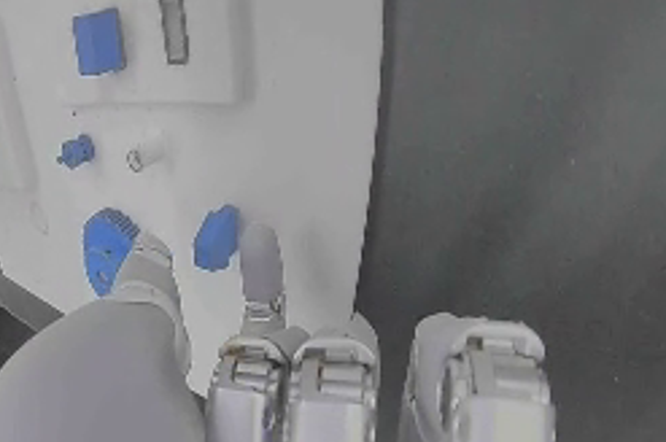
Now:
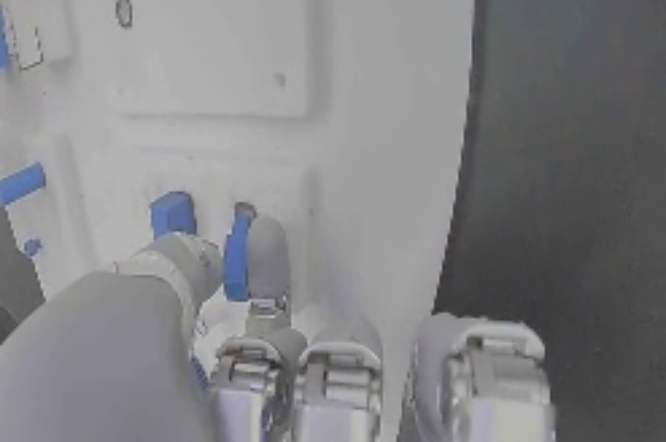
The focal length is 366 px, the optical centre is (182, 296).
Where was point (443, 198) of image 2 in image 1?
out of view
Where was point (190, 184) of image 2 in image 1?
out of view
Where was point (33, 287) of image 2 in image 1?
out of view
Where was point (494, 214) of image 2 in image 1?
out of view
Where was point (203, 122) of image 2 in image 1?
out of view
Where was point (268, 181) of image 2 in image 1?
out of view
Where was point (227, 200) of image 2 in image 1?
out of view
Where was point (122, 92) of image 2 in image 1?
out of view
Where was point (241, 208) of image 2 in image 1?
out of view
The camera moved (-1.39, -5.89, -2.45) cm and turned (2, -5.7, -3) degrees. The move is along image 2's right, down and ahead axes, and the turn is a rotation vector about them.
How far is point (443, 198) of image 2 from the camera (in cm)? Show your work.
Same point in image 1: out of view, so can't triangulate
Estimated depth ≈ 9.9 cm
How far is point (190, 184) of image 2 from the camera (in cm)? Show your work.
Same point in image 1: out of view, so can't triangulate
Estimated depth ≈ 16.6 cm
